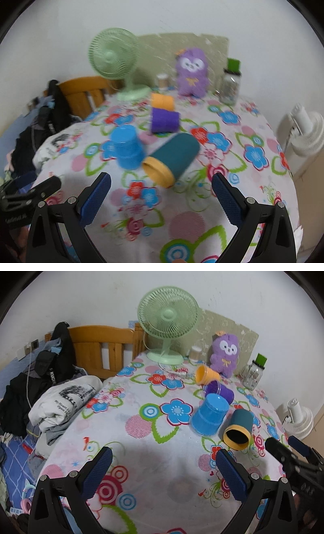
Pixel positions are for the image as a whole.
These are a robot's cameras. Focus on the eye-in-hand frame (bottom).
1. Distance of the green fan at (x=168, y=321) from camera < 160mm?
No
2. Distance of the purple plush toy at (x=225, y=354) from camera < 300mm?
No
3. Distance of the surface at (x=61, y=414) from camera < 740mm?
Yes
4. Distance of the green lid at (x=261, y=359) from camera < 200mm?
No
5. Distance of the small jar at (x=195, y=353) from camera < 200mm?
No
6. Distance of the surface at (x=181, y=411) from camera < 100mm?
No
